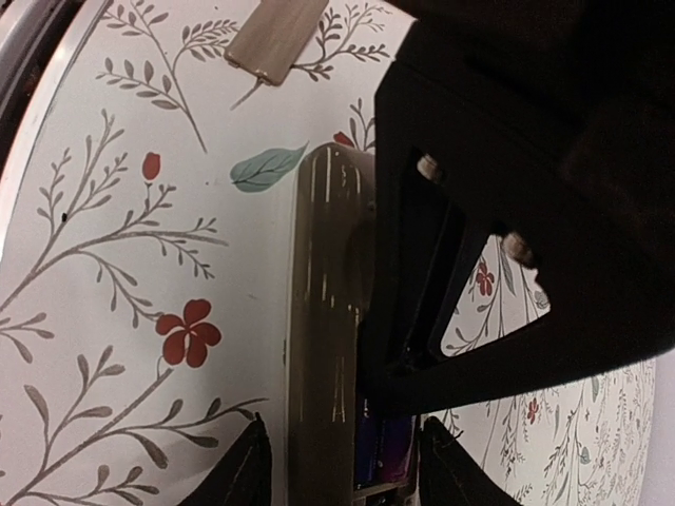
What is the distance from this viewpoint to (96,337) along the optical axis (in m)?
0.077

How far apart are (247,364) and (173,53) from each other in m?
0.104

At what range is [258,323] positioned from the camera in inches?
4.05

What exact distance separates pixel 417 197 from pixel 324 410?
0.191 feet

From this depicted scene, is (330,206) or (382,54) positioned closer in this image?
(330,206)

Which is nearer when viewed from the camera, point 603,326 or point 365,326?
point 603,326

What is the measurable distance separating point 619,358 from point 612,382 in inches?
13.31

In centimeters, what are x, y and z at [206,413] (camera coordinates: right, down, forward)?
(-3.7, 4.6, 8.9)

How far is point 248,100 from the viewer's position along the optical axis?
11.3cm

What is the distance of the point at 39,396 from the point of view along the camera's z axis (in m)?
0.065

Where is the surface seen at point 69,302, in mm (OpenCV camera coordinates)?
(-70, 13, 75)

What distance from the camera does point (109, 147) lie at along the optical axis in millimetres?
87

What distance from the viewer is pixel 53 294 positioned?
0.239ft

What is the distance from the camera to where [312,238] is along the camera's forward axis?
0.097 meters

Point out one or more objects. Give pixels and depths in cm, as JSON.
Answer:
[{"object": "cover strip", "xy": [276, 36], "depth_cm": 12.1}, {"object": "batteries", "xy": [382, 448], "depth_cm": 9.0}, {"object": "remote control", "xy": [328, 296], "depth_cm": 9.4}]

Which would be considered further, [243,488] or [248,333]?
[248,333]

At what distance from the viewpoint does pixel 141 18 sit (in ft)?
0.313

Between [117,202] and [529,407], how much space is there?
0.214 m
